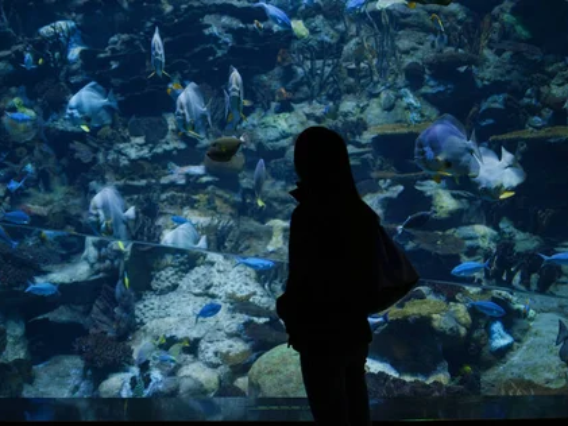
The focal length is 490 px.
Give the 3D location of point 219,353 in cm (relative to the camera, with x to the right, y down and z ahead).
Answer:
(-79, 171, 592)

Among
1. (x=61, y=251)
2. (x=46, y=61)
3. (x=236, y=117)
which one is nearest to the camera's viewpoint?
(x=236, y=117)

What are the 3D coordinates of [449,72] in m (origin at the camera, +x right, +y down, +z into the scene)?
(3.18, -2.72, 9.83)

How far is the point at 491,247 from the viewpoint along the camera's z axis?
303 inches

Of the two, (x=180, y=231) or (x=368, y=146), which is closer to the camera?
(x=180, y=231)

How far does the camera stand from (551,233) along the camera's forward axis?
8.36m

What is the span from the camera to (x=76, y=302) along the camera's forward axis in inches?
283

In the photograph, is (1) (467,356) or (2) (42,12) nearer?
(1) (467,356)

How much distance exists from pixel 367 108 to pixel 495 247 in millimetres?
3716

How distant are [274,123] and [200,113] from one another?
4525mm

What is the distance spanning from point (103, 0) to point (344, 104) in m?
6.12

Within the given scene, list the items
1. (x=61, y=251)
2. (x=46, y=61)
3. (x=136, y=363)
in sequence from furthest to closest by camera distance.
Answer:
(x=46, y=61)
(x=61, y=251)
(x=136, y=363)

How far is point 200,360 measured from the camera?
6010 mm

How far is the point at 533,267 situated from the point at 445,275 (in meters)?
1.22

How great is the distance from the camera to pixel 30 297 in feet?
22.7

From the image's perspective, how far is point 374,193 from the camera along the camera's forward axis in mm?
8352

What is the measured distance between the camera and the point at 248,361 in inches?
228

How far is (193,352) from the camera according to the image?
6211mm

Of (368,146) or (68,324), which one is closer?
(68,324)

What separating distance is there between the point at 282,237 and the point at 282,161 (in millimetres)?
1789

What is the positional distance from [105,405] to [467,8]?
40.0 feet

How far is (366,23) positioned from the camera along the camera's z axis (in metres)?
11.5

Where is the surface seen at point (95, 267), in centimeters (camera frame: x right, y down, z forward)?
(-290, 84, 730)
